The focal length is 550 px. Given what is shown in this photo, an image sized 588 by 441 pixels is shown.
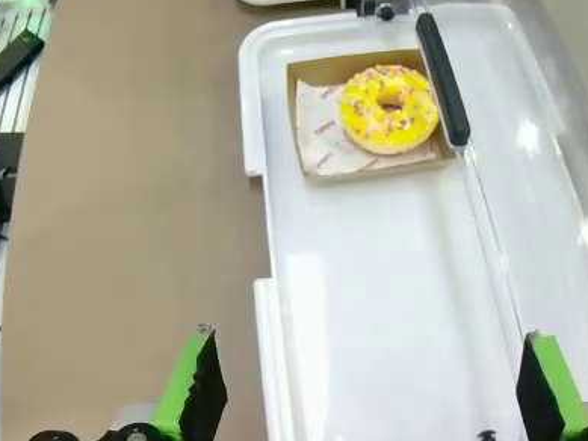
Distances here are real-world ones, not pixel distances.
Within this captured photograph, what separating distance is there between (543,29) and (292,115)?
238mm

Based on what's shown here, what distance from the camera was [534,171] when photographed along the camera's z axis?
30.6 centimetres

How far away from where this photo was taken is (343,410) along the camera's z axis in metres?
0.41

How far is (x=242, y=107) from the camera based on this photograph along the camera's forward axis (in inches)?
19.94

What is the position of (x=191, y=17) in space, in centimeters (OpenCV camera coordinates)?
(-12.3, -23.4, 60.3)

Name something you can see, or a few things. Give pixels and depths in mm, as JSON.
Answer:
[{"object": "yellow donut", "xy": [386, 109], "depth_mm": 510}]

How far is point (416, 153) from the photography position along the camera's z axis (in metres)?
0.48

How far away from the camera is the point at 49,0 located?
848 millimetres

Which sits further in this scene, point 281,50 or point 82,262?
point 281,50

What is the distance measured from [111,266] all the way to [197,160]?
5.10 inches

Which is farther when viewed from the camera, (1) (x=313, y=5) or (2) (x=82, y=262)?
(1) (x=313, y=5)

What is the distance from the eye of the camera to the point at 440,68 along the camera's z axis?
0.973 ft

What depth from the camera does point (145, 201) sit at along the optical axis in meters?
0.51

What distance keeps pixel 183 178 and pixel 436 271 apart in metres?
0.25

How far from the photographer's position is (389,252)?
1.496 feet

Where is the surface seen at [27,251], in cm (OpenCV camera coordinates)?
(-26.2, 3.3, 49.8)

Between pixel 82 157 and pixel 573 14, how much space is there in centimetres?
180.0

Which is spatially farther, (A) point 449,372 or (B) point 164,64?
(B) point 164,64
